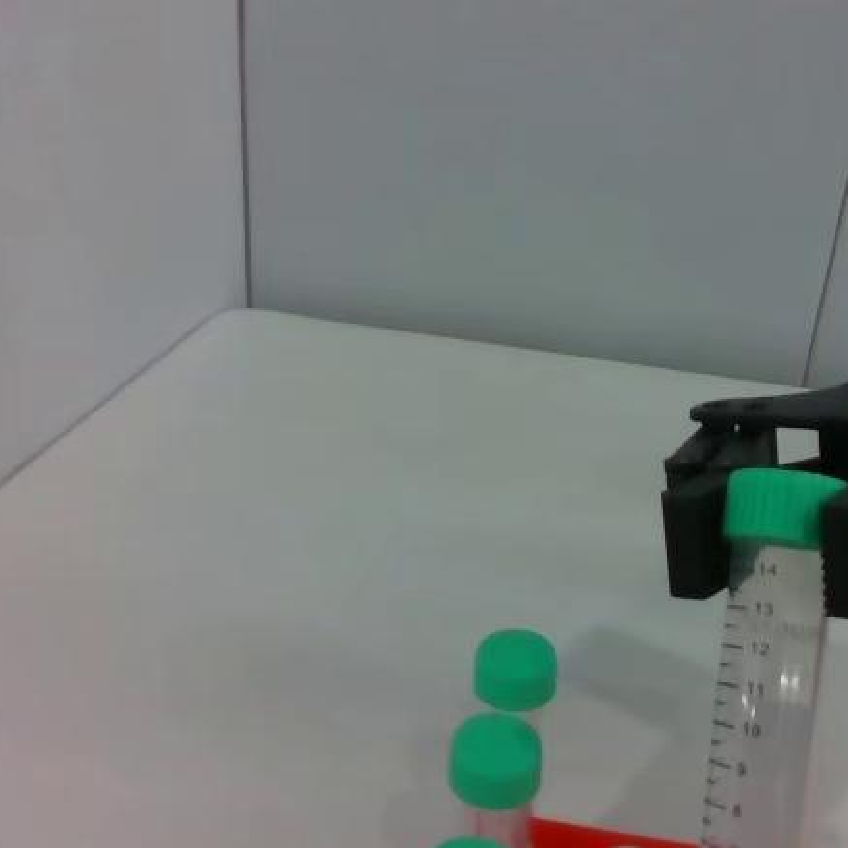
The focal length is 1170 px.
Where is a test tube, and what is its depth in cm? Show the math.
Position in the image: (498, 750)
Edge pixels: (450, 781), (536, 789)
Size in the image = √((536 - 450)² + (789 - 781)²) = 86 px
True size ≈ 1.9 cm
Depth = focal length × true size / size in the image = 1170 × 1.9 / 86 = 25.8 cm
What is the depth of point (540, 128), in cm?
71.1
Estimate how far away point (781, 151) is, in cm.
70.2
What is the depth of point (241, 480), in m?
0.58
